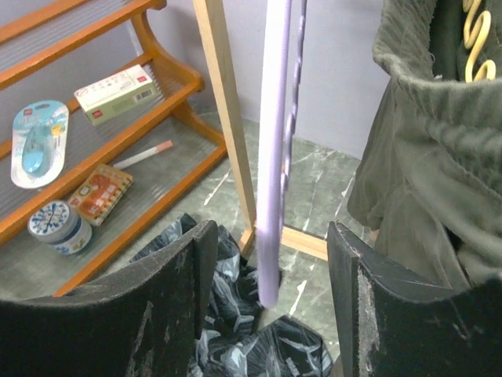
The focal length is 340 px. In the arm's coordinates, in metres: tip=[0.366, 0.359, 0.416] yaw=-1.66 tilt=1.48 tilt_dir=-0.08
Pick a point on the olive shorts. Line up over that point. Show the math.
Olive shorts: at (496, 133)
Where the gripper would land: (285, 362)
Offset right in the picture ~ 0.075 m
Offset up in the picture ~ 0.007 m
Picture right, in the arm's axes = (cos(yaw), sin(yaw)) = (cos(-1.66), sin(-1.66)) = (-0.089, -0.996)
Picture up, in the arm's axes = (-sin(yaw), cos(yaw)) = (0.996, -0.089)
Move = offset right * picture right + offset up * picture up = 0.075 * (-0.089, -0.996) + 0.007 * (0.996, -0.089) = (0.000, -0.075) m
Goal = tip + move = (0.366, 0.359) + (0.000, -0.075) = (0.366, 0.284) m
Length of the move = sqrt(0.000**2 + (-0.075)**2) = 0.075 m
Lined up before moving (within 0.02 m)? 0.075 >= 0.02, so no
